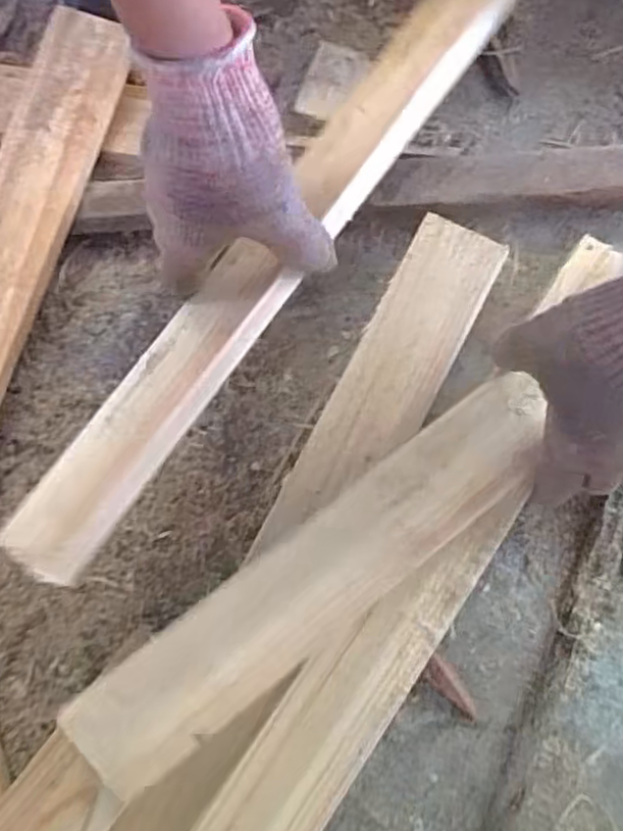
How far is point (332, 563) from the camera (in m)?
0.394
